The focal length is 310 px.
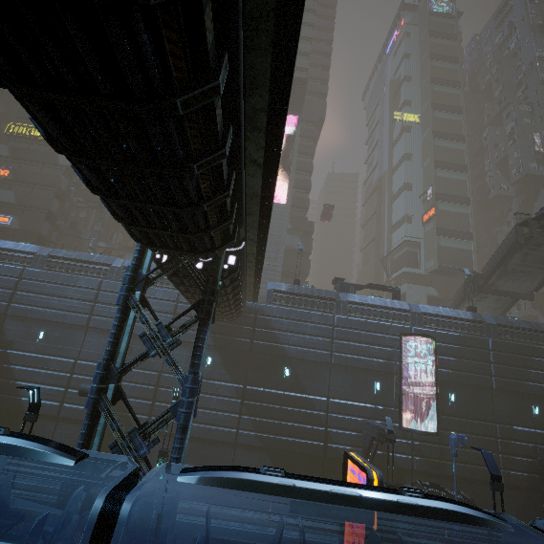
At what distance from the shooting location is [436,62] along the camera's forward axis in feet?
186

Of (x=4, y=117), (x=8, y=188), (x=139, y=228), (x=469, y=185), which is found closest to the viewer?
(x=139, y=228)

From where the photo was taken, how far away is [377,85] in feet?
250

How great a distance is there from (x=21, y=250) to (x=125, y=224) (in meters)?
22.8

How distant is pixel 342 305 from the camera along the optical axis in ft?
79.9

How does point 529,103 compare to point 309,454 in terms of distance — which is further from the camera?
point 529,103

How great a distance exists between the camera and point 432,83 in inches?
2164

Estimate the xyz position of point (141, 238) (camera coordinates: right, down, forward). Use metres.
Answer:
(-3.70, -0.95, 8.58)

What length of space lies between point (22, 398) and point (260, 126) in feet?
80.2

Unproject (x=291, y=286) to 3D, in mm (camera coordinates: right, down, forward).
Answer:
(1527, 1165, 25004)

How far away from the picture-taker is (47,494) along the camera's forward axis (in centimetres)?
1471

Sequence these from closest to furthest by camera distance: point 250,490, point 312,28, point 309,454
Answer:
point 250,490 < point 309,454 < point 312,28

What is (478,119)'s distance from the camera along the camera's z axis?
67.0 metres

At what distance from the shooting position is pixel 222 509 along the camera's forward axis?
52.9ft

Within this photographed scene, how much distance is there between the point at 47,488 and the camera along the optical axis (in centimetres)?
1525

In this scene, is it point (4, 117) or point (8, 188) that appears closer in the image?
point (8, 188)

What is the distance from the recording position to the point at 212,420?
20774mm

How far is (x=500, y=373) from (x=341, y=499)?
2371 cm

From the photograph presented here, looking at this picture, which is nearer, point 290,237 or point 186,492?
point 186,492

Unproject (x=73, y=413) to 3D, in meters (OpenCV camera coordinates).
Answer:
(-13.32, 9.46, 20.20)

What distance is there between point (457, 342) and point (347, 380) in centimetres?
908

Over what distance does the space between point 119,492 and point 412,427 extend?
21650mm

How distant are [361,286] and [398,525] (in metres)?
16.5
